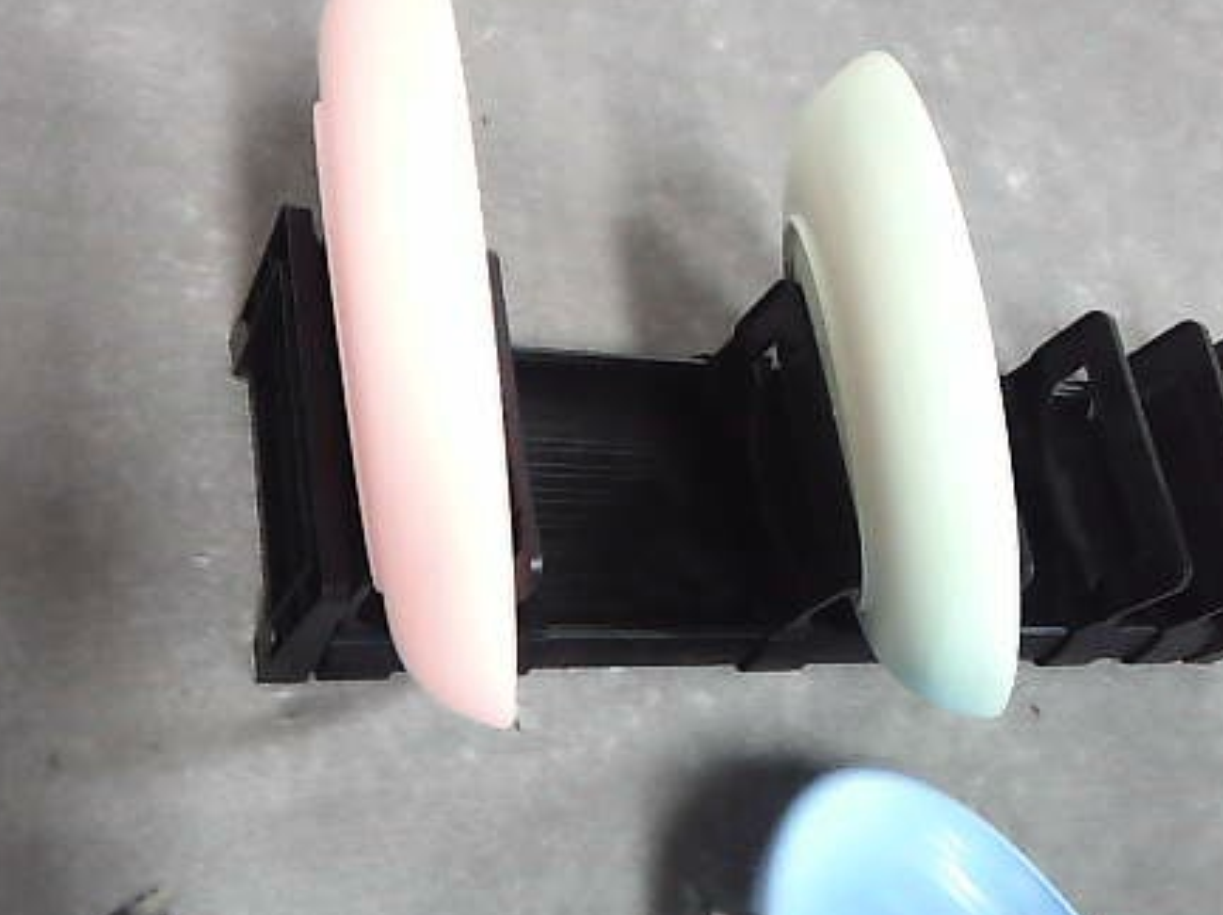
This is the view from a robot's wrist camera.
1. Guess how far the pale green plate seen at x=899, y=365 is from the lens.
Looks like 31.2 cm.
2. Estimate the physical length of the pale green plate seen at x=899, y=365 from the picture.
17.5 cm end to end.
